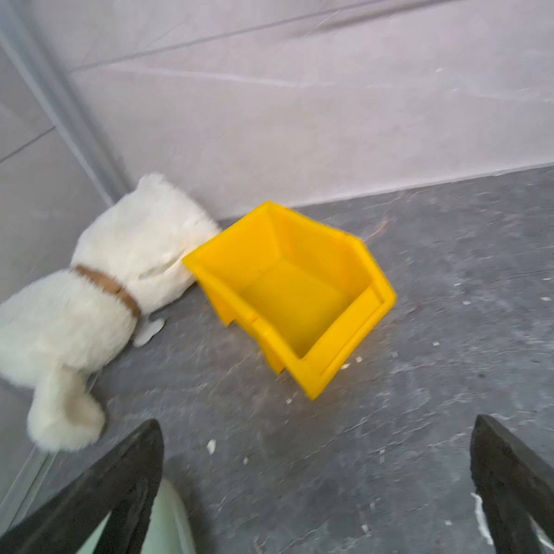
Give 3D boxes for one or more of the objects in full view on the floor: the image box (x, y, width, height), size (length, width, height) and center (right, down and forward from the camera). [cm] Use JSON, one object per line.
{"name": "yellow plastic bin", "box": [184, 202, 211, 197], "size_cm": [18.1, 12.5, 7.8], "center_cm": [1.1, 1.4, 31.9]}

